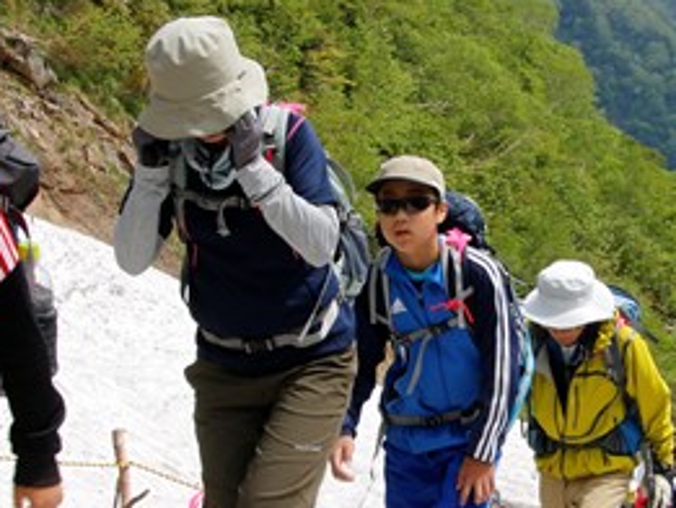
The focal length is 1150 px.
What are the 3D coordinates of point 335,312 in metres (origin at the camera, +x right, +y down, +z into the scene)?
(-0.01, 0.21, 4.02)

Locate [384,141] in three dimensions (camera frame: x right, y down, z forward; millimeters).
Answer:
(1306, -3062, 31660)

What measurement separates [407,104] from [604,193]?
2286 cm

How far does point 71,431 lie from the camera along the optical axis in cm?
1179

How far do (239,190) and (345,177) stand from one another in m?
0.47

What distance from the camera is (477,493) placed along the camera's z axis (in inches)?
182

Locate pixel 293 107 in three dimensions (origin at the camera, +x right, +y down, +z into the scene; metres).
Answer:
(-0.14, -0.48, 3.87)

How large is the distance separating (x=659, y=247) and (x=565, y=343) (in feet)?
177

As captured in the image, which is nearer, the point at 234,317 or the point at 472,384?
the point at 234,317

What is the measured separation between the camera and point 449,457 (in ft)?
15.5

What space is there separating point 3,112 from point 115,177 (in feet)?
7.13

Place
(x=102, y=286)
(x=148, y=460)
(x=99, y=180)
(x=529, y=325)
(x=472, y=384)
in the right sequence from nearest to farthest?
(x=472, y=384)
(x=529, y=325)
(x=148, y=460)
(x=102, y=286)
(x=99, y=180)

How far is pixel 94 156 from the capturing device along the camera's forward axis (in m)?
18.8

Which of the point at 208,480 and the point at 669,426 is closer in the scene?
the point at 208,480

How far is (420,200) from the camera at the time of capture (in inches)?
182

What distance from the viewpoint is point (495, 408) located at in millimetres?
4578

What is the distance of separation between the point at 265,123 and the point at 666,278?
183 ft

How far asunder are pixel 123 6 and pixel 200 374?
19712 mm

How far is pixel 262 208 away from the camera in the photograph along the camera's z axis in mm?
3617

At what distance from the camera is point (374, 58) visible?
35.2 meters

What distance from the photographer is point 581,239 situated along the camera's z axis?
1807 inches

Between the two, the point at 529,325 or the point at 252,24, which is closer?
the point at 529,325

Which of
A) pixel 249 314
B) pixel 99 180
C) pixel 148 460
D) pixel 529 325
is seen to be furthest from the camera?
pixel 99 180
